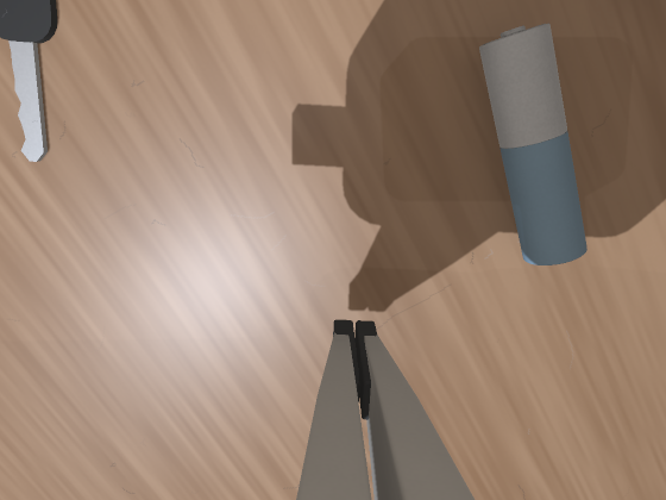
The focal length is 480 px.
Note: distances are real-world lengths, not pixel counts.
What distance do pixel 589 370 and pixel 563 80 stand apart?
0.100 meters

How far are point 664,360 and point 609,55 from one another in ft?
0.349

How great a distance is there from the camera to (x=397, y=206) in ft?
0.496

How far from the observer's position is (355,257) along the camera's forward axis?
0.513ft

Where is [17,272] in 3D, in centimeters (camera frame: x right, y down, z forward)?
(-10.4, 0.7, 15.8)

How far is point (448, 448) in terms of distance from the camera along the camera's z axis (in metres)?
0.178

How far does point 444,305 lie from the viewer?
0.161m

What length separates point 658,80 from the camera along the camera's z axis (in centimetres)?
14.0

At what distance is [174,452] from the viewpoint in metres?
0.179

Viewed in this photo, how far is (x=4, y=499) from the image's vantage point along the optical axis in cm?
18.6

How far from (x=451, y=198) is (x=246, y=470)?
126 millimetres

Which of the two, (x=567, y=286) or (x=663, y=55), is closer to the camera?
(x=663, y=55)

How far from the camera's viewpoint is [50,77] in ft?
0.461

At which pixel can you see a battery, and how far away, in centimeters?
(534, 144), 12.8 centimeters

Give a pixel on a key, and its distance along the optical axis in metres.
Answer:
[23, 30], 0.134 metres

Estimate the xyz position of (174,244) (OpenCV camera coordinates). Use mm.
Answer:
(-52, -2, 155)

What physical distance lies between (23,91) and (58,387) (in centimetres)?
10.1
